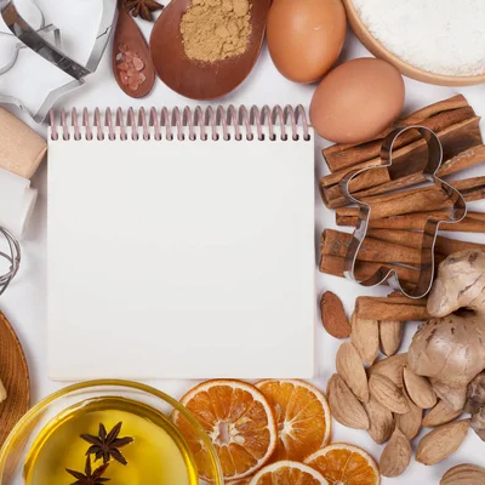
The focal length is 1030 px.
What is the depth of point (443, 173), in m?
0.614
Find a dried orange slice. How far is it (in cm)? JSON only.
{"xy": [230, 426], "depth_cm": 61.3}
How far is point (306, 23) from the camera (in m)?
0.571
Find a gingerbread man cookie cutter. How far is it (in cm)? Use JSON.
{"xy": [426, 229], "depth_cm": 61.3}
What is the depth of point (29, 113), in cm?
60.4
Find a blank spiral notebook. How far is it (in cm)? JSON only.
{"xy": [181, 245], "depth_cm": 61.5}
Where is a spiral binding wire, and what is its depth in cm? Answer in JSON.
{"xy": [181, 124], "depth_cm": 61.0}
